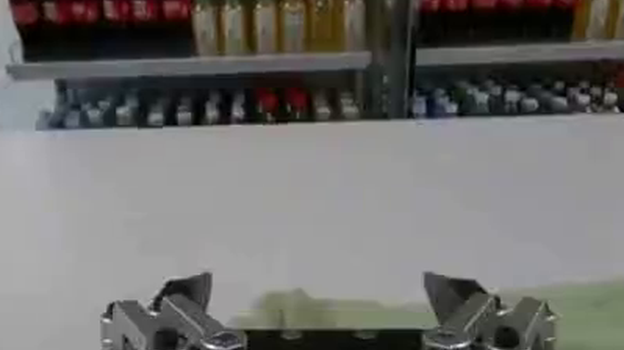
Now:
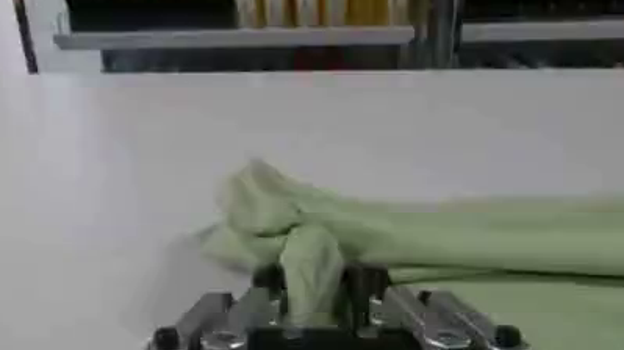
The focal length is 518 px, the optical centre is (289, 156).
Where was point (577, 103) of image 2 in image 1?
[534, 156]
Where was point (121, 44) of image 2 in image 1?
[77, 74]
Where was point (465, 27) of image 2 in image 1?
[419, 52]
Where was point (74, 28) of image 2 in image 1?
[27, 58]
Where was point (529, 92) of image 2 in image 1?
[489, 144]
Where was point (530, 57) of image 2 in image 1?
[482, 78]
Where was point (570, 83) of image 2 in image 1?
[525, 131]
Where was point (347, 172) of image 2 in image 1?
[331, 246]
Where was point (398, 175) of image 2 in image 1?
[378, 248]
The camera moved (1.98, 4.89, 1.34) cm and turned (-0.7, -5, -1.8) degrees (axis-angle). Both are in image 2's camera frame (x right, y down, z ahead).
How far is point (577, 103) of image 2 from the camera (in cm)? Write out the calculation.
In image 1: (534, 156)
Lens distortion: small
Corrected for the turn = (534, 156) rotated by (0.7, 5, 1.8) degrees = (592, 158)
Shift in y = 158 − 103 = 55 px
Pixels from centre = 158 − 156 = 2 px
Depth = (focal length × move down − pixels from centre × move ahead) ÷ shift = (518 × 4.89 − 2 × 1.34) ÷ 55 = (2533.02 − 2.68) ÷ 55 = 2530.34 ÷ 55 = 46.0 cm
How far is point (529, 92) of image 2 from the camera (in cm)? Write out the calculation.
In image 1: (489, 144)
Lens distortion: small
Corrected for the turn = (489, 144) rotated by (0.7, 5, 1.8) degrees = (543, 144)
Shift in y = 144 − 92 = 52 px
Pixels from centre = 144 − 156 = -12 px
Depth = (focal length × move down − pixels from centre × move ahead) ÷ shift = (518 × 4.89 − (-12) × 1.34) ÷ 52 = (2533.02 − (-16.08)) ÷ 52 = 2549.1 ÷ 52 = 49.0 cm
